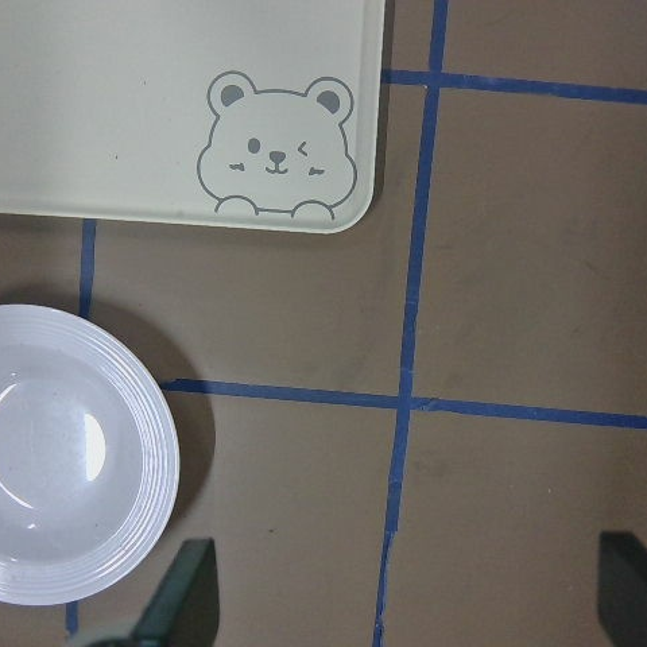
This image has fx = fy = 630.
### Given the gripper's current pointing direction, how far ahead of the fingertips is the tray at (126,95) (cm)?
31.1 centimeters.

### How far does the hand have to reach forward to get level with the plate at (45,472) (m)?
0.306 meters.

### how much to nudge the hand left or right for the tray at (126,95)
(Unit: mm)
179 millimeters left.

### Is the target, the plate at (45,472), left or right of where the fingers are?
Left.

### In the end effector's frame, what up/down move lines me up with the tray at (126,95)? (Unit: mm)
188 millimeters up.

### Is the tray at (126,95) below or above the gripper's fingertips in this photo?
Above.

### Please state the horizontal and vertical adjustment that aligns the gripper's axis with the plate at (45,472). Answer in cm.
25.0 centimeters left, 9.0 centimeters down.

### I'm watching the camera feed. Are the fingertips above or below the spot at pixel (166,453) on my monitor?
Below.

